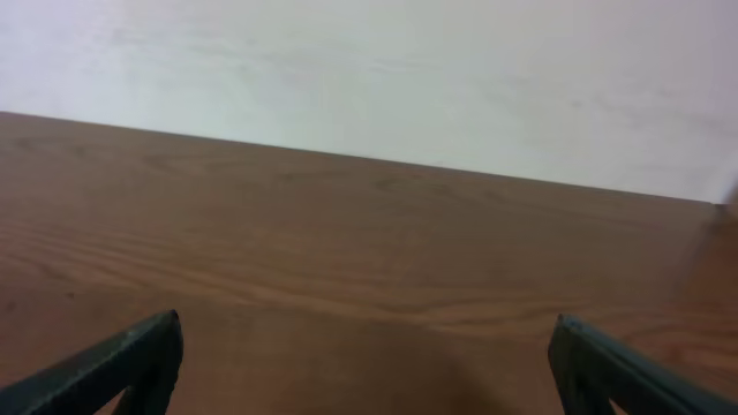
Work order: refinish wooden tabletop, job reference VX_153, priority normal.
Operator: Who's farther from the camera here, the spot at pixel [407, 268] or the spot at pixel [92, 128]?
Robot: The spot at pixel [92, 128].
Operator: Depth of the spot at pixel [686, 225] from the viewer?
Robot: About 20.8 inches.
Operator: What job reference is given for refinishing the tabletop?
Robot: VX_153
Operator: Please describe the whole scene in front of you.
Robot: A brown surface with visible wood grain fills most of the view, and nothing is resting on the part I can see. Behind it is a plain whitish area, and a reddish-brown shape shows at the right edge. The dark tips of my gripper's two fingers appear at the lower left and lower right.
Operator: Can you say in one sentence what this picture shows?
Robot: A bare brown wood-grain surface meets a pale, plain background, with two dark gripper fingers poking in at the lower corners.
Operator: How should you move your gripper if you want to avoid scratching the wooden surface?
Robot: Slowly, keeping the fingertips clear of it.
